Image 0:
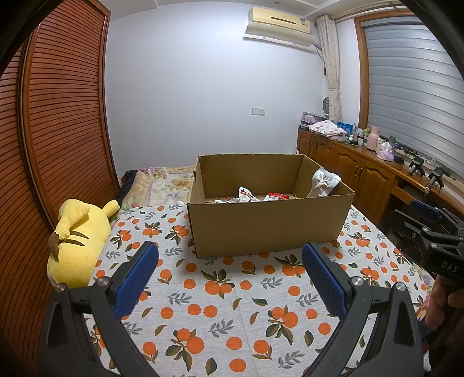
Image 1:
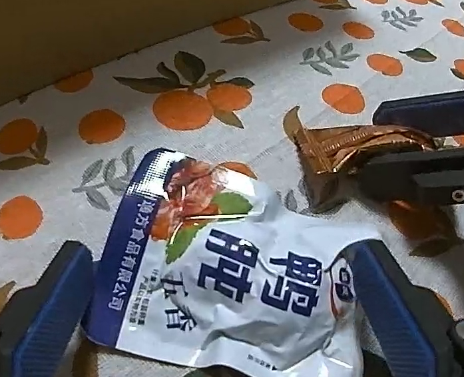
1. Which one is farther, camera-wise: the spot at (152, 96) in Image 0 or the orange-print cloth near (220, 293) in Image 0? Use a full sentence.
Given the spot at (152, 96) in Image 0 and the orange-print cloth near (220, 293) in Image 0, the farther one from the lens is the spot at (152, 96) in Image 0.
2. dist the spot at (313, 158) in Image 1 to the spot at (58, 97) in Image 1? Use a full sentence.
The 3D distance between the spot at (313, 158) in Image 1 and the spot at (58, 97) in Image 1 comes to 0.12 metres.
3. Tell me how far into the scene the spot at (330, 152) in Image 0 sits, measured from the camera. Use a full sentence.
The z-distance from the camera to the spot at (330, 152) in Image 0 is 1.63 metres.
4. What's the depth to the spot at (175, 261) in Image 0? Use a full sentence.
The depth at the spot at (175, 261) in Image 0 is 0.30 metres.
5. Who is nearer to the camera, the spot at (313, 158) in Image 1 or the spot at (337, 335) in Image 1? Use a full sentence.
Of the spot at (313, 158) in Image 1 and the spot at (337, 335) in Image 1, nearest the camera position is the spot at (337, 335) in Image 1.
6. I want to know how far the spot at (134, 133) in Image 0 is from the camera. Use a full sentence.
As far as I can tell, the spot at (134, 133) in Image 0 is 1.81 metres from the camera.
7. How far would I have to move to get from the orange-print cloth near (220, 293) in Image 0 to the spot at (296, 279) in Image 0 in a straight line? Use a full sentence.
Taking depth into account, the orange-print cloth near (220, 293) in Image 0 and the spot at (296, 279) in Image 0 are 0.13 metres apart.
